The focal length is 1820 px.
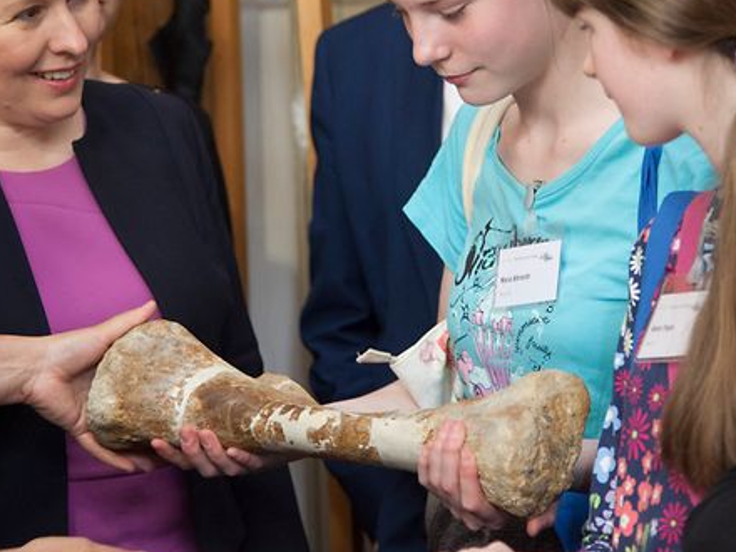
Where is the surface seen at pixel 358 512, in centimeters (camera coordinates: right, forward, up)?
(-2, 312, -40)

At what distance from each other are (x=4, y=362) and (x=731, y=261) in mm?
922

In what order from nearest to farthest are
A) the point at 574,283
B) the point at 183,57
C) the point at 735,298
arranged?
1. the point at 735,298
2. the point at 574,283
3. the point at 183,57

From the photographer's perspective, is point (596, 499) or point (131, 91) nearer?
point (596, 499)

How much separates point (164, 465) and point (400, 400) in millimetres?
326

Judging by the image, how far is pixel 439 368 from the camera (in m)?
2.28

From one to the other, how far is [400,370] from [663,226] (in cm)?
56

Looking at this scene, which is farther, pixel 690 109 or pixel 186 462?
pixel 186 462

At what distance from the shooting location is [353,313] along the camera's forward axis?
10.4 ft

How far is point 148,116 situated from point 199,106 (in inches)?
49.0

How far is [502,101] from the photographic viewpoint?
7.92 ft

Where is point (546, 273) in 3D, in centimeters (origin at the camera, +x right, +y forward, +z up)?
(21, 209, 0)

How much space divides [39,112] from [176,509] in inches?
21.6

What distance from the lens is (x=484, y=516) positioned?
1.91m

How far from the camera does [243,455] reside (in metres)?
2.07

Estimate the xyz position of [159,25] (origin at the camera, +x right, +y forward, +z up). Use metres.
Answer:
(-0.46, 3.99, 0.55)

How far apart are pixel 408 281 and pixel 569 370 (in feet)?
3.29

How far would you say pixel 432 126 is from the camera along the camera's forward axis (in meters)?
3.11

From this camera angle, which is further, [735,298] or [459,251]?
[459,251]

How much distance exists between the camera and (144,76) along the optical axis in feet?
13.1

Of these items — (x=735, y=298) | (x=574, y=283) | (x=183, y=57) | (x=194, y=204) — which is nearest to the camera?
(x=735, y=298)

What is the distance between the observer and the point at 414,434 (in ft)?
6.31

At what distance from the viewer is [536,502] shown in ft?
6.15
